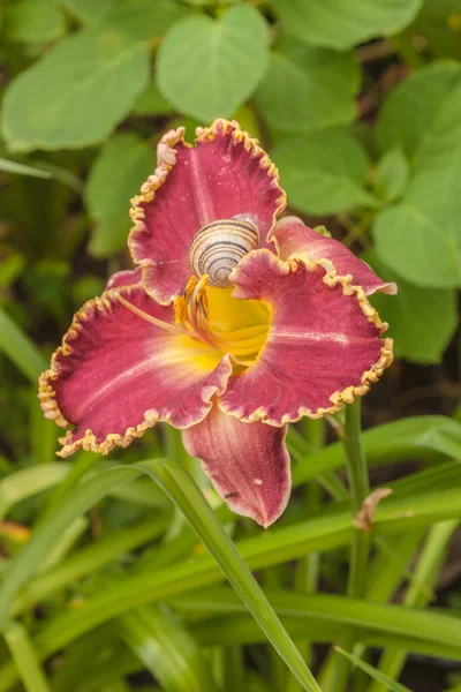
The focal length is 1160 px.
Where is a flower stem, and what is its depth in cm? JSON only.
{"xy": [357, 497], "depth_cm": 37.5}
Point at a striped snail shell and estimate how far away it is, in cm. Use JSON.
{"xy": [221, 248], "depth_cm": 33.5}
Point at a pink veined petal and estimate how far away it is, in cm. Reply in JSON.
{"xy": [127, 375], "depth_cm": 35.5}
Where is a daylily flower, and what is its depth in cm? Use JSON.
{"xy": [219, 324], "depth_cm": 37.0}
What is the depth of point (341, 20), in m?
0.499
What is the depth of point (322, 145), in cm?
53.2
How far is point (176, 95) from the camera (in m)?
0.478
